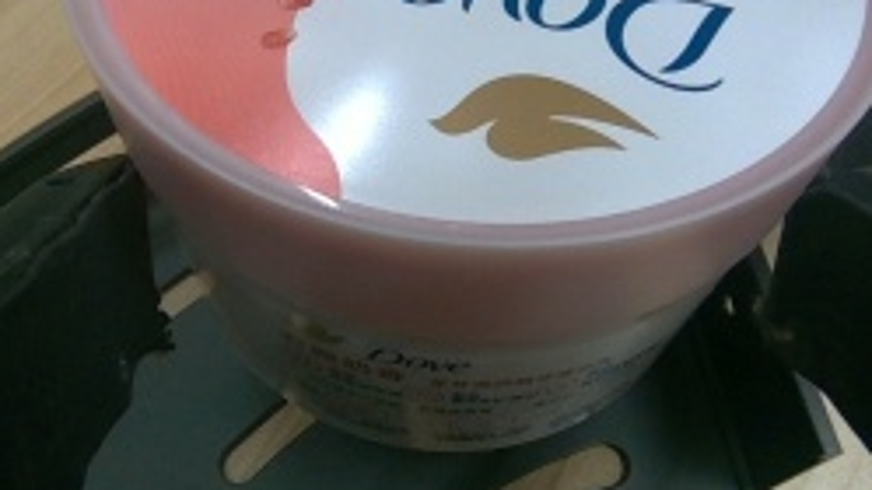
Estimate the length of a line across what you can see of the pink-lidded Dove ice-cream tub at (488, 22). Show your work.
Real size ≈ 6.6 cm
Edge pixels: (110, 101), (866, 101)
Size in pixels = 866 - 110 = 756 px
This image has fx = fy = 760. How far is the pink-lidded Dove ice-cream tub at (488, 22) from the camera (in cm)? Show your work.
Distance = focal length * real size / size in pixels = 760 * 6.6 / 756 = 6.6 cm
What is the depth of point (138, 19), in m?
0.07
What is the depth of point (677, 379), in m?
0.16
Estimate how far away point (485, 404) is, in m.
0.09
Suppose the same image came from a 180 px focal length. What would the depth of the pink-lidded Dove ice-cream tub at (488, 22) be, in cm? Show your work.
Distance = focal length * real size / size in pixels = 180 * 6.6 / 756 = 1.6 cm
